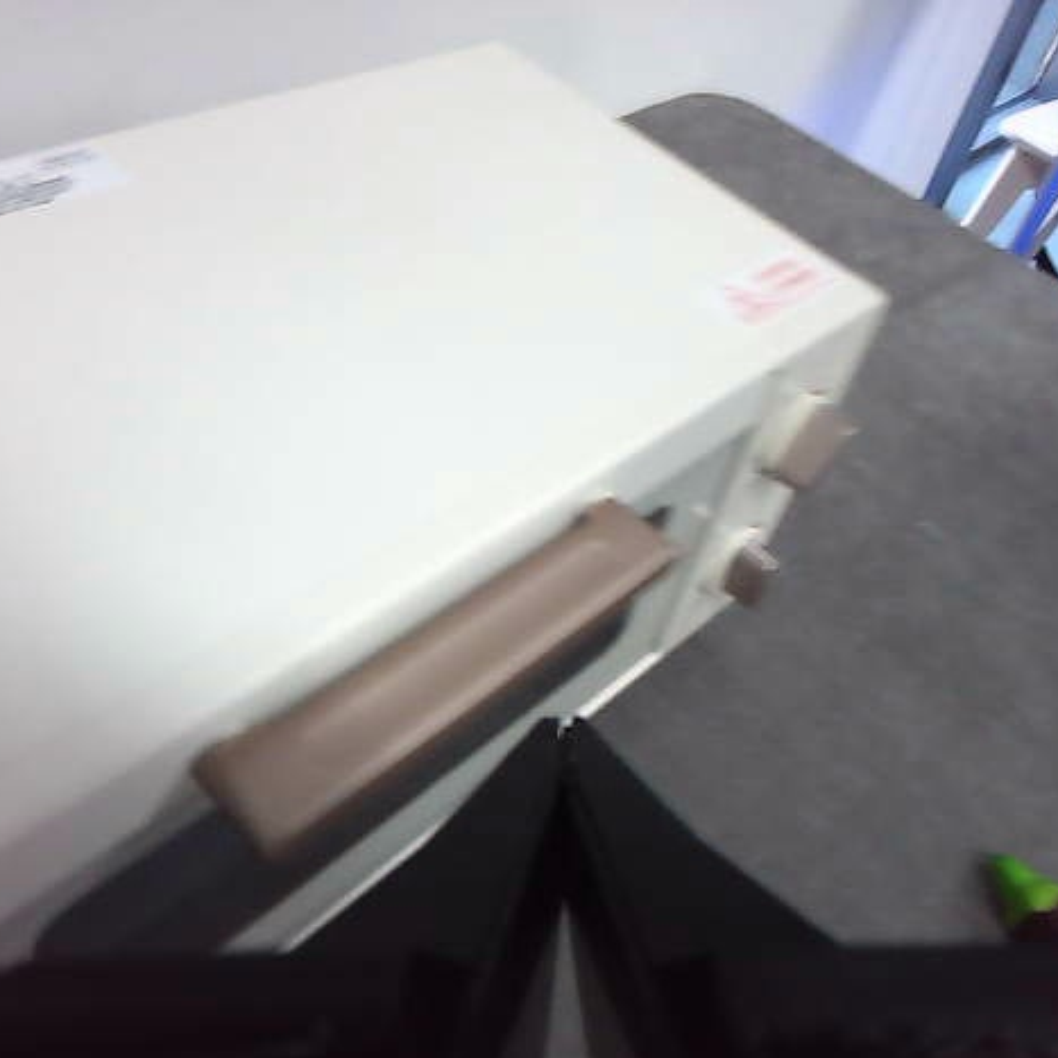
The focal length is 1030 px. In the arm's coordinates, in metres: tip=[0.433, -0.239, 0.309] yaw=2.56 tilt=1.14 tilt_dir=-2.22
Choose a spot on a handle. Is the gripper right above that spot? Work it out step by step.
Handle: pixel (288, 771)
Spot straight below the gripper: (498, 1035)
Error right in the image: about -0.046 m
Error up in the image: about 0.054 m
Image right, in the arm's axes = (cos(yaw), sin(yaw)) = (cos(2.56), sin(2.56)) = (-0.836, 0.549)
Image up, in the arm's axes = (-sin(yaw), cos(yaw)) = (-0.549, -0.836)
Move = error right * image right + error up * image up = -0.046 * (-0.836, 0.549) + 0.054 * (-0.549, -0.836) = (0.009, -0.070) m
New position = tip + move = (0.433, -0.239) + (0.009, -0.070) = (0.442, -0.309) m
Length of the move = sqrt(0.009^2 + (-0.070)^2) = 0.071 m
Lined up (within 0.02 m)? 0.071 >= 0.02, so no
